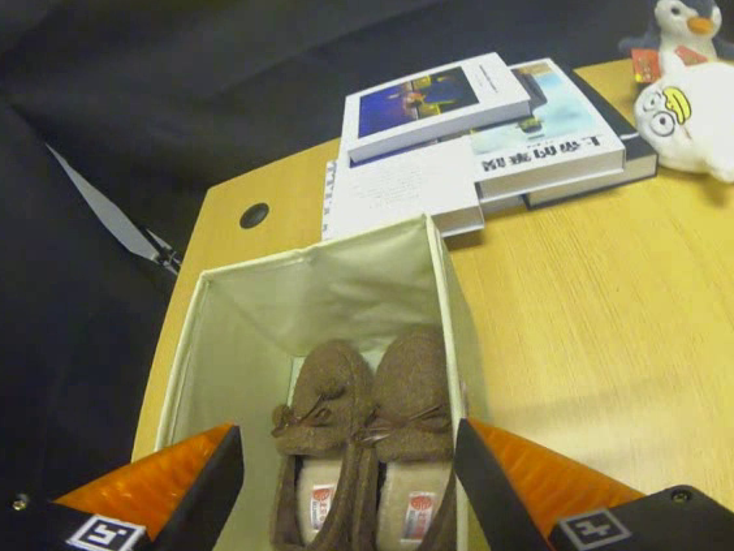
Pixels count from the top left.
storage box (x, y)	(x=234, y=328)
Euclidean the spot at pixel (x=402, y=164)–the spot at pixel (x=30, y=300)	789 mm
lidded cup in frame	false
